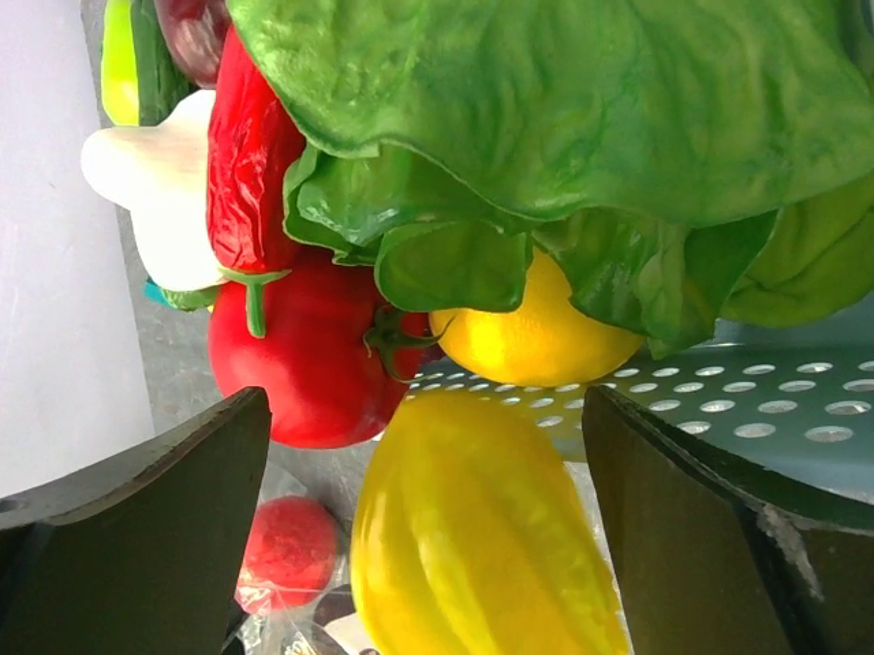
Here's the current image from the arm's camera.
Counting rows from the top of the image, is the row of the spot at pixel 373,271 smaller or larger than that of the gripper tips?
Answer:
The row number is smaller for the spot at pixel 373,271.
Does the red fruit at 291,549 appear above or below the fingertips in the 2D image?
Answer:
In the 2D image, the red fruit at 291,549 is below the fingertips.
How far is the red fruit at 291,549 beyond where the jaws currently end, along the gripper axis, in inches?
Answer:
2.2 inches in the pointing direction.
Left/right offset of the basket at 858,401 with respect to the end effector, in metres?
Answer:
Maybe 0.099 metres to the right.
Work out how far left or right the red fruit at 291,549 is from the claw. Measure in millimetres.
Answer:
Should be 93 millimetres to the left.
